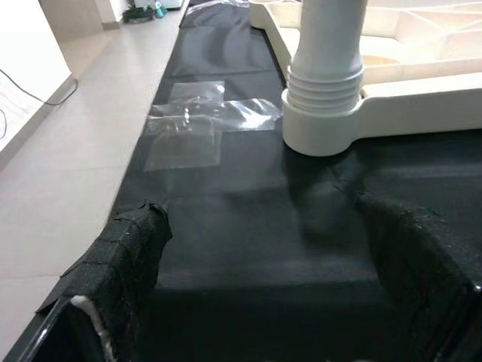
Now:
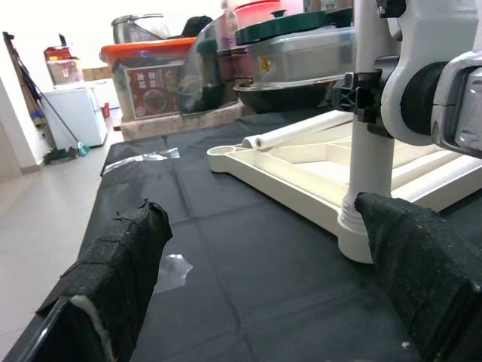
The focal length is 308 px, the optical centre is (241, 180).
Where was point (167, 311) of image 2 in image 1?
[255, 151]
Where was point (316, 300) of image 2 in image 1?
[450, 174]
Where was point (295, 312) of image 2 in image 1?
[419, 181]
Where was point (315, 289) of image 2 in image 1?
[449, 162]
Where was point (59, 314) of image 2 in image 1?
on the gripper
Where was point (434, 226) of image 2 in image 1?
on the gripper
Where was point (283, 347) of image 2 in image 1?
hidden
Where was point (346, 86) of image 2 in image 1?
out of view
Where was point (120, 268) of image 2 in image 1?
on the gripper
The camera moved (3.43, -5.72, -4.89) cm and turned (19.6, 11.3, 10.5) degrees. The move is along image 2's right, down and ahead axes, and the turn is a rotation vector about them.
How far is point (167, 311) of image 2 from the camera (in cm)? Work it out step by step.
In image 1: (255, 151)
Lens distortion: small
Corrected for the turn = (255, 151) rotated by (-19.6, -11.3, -10.5) degrees = (197, 262)
Disparity in y = 262 - 311 = -49 px
Pixels from centre = 262 - 180 = 82 px
Depth = (focal length × move down - pixels from centre × move ahead) / disparity = (308 × (-5.72) - 82 × (-4.89)) / (-49) = (-1761.76 - (-400.98)) / (-49) = -1360.78 / (-49) = 27.8 cm
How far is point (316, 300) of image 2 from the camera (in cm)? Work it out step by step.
In image 1: (450, 174)
Lens distortion: small
Corrected for the turn = (450, 174) rotated by (-19.6, -11.3, -10.5) degrees = (381, 247)
Disparity in x = 381 - 316 = 65 px
Pixels from centre = 381 - 241 = 140 px
Depth = (focal length × move right - pixels from centre × move ahead) / disparity = (308 × 3.43 - 140 × (-4.89)) / 65 = (1056.44 - (-684.6)) / 65 = 1741.04 / 65 = 26.8 cm
